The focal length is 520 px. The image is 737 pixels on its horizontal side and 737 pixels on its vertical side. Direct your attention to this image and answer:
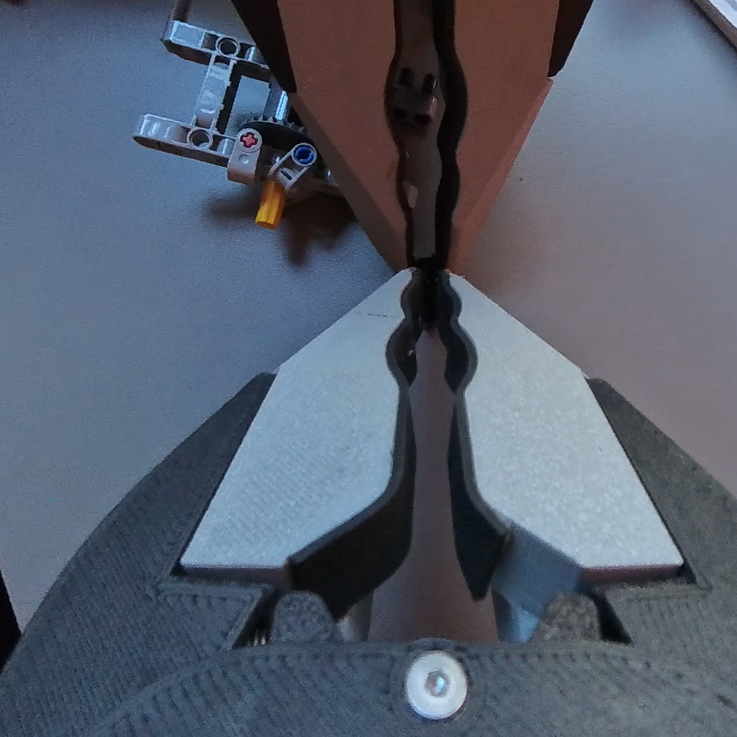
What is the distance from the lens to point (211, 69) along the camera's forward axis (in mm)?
162

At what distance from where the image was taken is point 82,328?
188mm

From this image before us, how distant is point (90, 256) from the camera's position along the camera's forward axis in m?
0.191

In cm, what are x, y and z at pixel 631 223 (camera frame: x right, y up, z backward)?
(8.5, 4.7, -15.4)

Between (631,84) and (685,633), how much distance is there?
17.0cm

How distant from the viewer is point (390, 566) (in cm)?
8.1

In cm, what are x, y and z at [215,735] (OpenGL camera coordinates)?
(-1.3, -3.2, -5.1)

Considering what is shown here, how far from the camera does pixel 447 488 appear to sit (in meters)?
0.157

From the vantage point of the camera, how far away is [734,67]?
5.96 inches

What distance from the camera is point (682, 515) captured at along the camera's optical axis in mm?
68

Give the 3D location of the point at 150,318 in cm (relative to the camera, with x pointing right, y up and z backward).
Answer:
(-7.1, 1.8, -18.4)

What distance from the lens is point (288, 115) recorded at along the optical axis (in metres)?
0.157

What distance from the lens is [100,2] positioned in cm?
20.3
